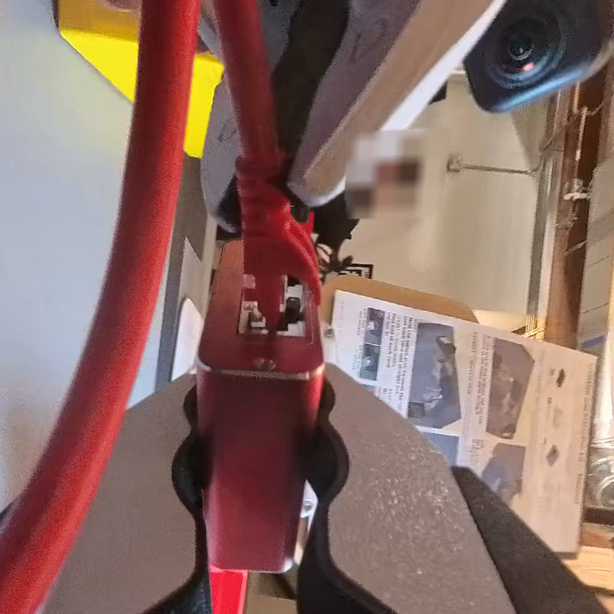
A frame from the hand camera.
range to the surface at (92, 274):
30.9 centimeters
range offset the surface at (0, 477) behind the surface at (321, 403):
9.7 centimeters
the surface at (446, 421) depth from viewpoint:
60.3 centimeters
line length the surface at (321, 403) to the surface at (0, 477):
18.9 centimeters
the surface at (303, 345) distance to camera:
9.6 centimeters
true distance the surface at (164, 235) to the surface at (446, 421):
59.2 centimeters
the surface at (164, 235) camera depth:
6.2 centimeters
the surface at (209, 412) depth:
9.1 centimeters
